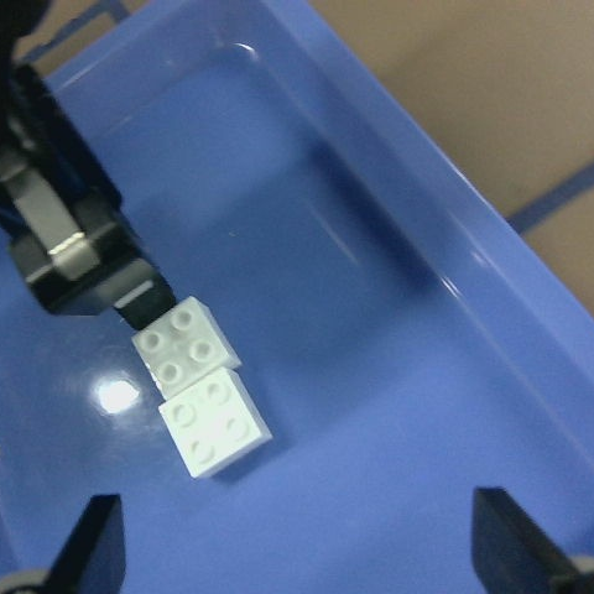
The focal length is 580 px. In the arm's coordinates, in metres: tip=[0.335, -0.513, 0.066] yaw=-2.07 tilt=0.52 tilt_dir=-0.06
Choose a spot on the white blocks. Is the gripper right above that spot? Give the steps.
White blocks: pixel (199, 386)
Where the gripper would land: (326, 505)
Gap right in the picture ≈ -0.044 m
Gap up in the picture ≈ 0.045 m
Picture right, in the arm's axes = (cos(yaw), sin(yaw)) = (cos(-2.07), sin(-2.07)) = (-0.479, -0.878)
Picture up, in the arm's axes = (-sin(yaw), cos(yaw)) = (0.878, -0.479)
Move = gap right × picture right + gap up × picture up = -0.044 × (-0.479, -0.878) + 0.045 × (0.878, -0.479) = (0.061, 0.017) m
New position = tip + move = (0.335, -0.513) + (0.061, 0.017) = (0.396, -0.496) m
Distance to move = √(0.061² + 0.017²) = 0.063 m
Lined up (within 0.02 m)? 0.063 ≥ 0.02, so no
